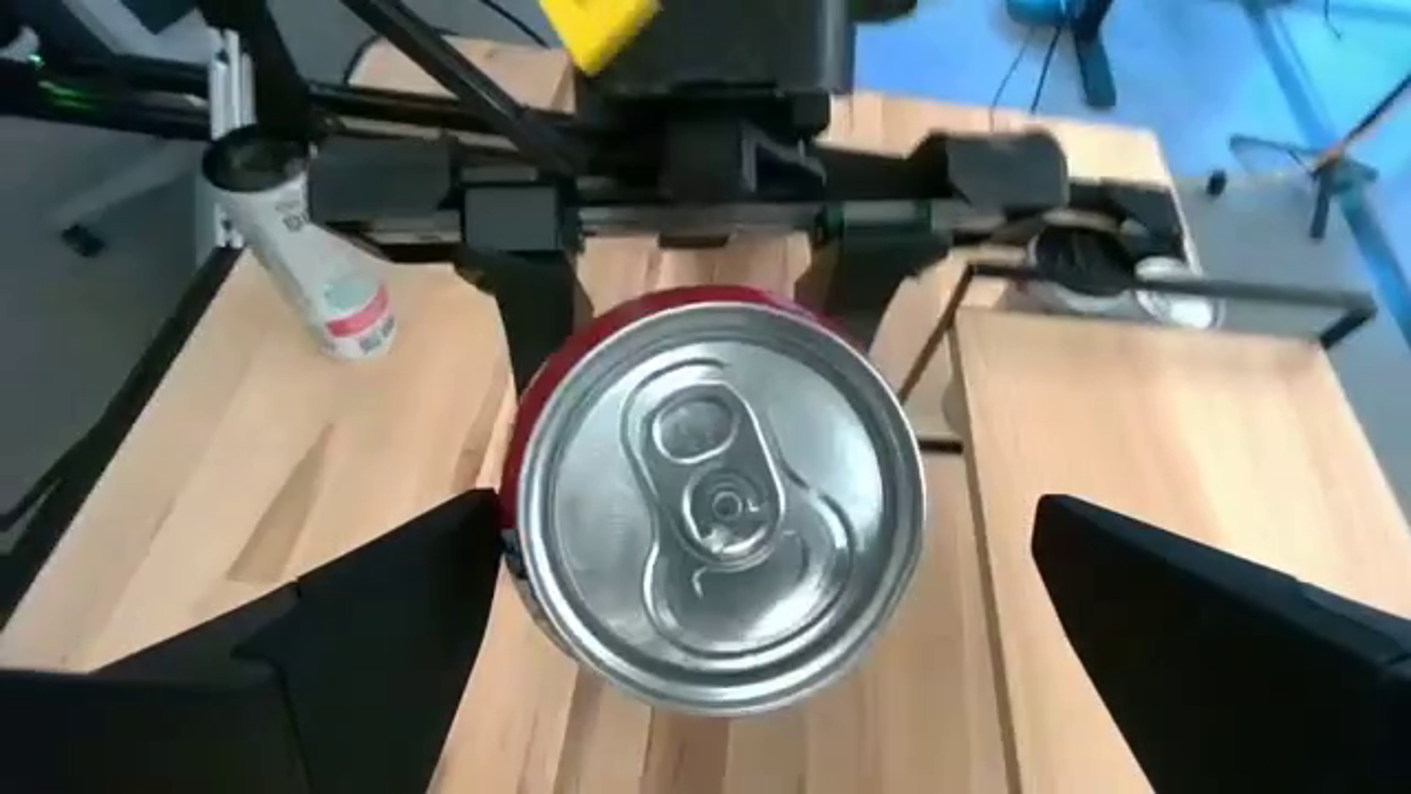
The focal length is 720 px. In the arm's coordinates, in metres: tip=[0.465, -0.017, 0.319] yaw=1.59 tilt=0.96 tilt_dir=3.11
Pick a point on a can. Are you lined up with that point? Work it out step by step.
Can: pixel (713, 488)
Where the gripper would land if it went straight down: (789, 518)
Offset right in the picture: about -0.012 m
Offset up in the picture: about -0.001 m
Picture right, in the arm's axes = (cos(yaw), sin(yaw)) = (cos(1.59), sin(1.59)) = (-0.019, 1.000)
Picture up, in the arm's axes = (-sin(yaw), cos(yaw)) = (-1.000, -0.019)
Move = offset right * picture right + offset up * picture up = -0.012 * (-0.019, 1.000) + (-0.001) * (-1.000, -0.019) = (0.001, -0.012) m
Target = tip + move = (0.465, -0.017) + (0.001, -0.012) = (0.466, -0.029) m
Length of the move = sqrt(0.001^2 + (-0.012)^2) = 0.012 m
Lined up (within 0.02 m)? 0.012 < 0.02, so yes
